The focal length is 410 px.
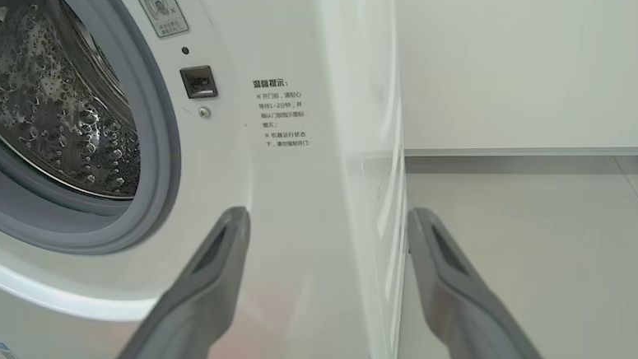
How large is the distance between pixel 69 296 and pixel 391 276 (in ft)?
1.081

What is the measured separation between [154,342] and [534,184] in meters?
0.848

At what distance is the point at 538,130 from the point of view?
2.464 ft

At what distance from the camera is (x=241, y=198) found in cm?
26.3

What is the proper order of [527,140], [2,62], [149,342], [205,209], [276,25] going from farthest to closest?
[527,140] → [2,62] → [205,209] → [276,25] → [149,342]

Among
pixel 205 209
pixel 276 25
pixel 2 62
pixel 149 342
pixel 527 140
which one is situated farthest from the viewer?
pixel 527 140

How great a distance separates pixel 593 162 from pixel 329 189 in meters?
0.796

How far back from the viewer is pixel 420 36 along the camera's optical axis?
70.0 centimetres

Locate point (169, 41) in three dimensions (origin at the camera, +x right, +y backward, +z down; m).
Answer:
(-0.084, -0.225, -0.077)

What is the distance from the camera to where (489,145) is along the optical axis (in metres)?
0.788

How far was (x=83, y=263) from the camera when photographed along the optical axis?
364 mm

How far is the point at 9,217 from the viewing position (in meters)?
0.349

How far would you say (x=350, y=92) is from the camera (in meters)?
0.230

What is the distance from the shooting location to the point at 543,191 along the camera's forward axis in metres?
0.767

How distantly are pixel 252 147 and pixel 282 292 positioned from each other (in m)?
0.123

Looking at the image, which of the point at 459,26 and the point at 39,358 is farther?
the point at 459,26

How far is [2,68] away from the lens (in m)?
0.392

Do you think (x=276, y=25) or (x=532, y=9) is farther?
(x=532, y=9)

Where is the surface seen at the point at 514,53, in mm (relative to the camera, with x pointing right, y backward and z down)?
(327, -683, -211)

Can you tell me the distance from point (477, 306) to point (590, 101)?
2.572ft

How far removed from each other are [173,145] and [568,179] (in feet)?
2.547

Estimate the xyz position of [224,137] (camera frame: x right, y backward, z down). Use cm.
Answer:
(-5.9, -25.2, -2.6)
